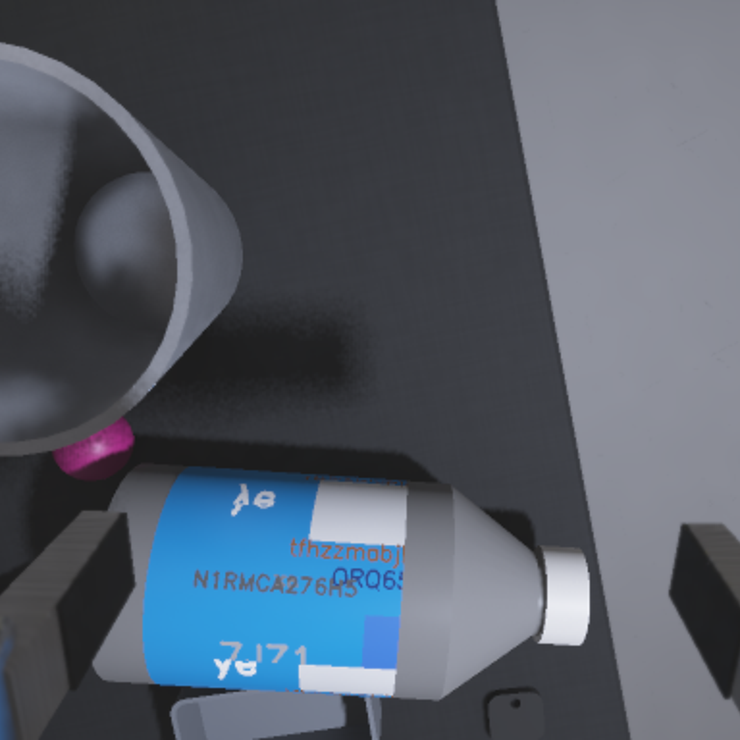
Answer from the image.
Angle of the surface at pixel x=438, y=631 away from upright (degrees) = 84
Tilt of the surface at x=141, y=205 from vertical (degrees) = 90
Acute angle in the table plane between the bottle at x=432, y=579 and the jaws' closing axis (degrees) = 3
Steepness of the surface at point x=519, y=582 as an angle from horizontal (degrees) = 48
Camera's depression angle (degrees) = 80
